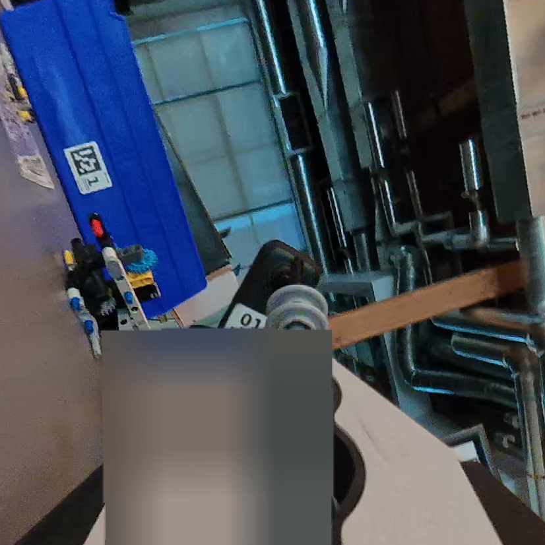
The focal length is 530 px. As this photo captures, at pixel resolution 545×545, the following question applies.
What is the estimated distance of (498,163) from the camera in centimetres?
299.4

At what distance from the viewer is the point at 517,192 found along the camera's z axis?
2894 mm

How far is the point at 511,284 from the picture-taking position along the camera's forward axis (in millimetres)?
3335

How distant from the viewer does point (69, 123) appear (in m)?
0.558

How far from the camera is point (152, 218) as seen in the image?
22.32 inches

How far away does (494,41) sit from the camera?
2.885m

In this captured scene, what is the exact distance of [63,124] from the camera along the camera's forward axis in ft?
1.828

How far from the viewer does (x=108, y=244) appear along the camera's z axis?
0.362 m

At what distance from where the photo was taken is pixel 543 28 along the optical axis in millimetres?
2827
